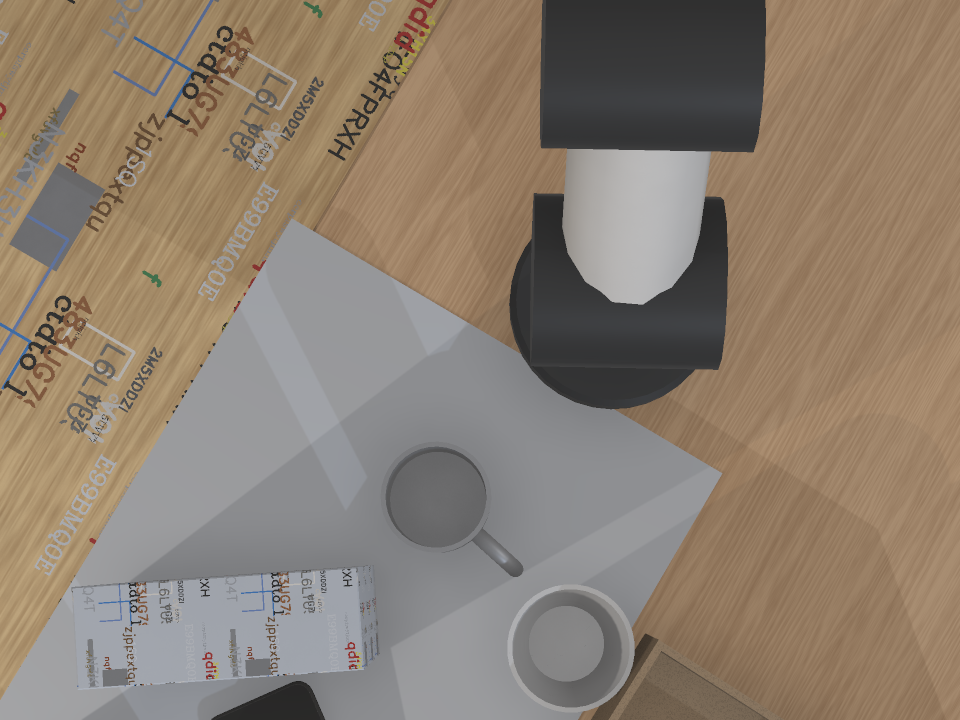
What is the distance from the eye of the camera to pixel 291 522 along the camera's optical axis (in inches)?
62.47

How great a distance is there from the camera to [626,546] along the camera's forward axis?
1.586 metres

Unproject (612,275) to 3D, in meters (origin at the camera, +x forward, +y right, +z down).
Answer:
(1.380, 0.073, -0.047)

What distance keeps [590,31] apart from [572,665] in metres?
0.495

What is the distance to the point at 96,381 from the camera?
2400 millimetres

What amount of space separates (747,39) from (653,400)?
402mm

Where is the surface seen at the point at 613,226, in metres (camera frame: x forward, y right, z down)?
(1.344, 0.072, -0.072)

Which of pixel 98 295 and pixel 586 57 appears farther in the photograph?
pixel 98 295

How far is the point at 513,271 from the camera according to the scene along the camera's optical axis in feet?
5.249

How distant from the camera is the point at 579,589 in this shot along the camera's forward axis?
150.2 centimetres

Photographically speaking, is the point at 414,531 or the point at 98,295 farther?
the point at 98,295

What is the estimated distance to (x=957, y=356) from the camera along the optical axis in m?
1.596

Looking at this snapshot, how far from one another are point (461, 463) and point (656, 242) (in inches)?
11.26

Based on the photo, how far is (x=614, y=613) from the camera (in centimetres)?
151.1

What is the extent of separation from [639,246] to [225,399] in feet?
1.164

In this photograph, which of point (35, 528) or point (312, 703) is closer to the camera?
point (312, 703)

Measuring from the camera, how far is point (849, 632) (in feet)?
5.191
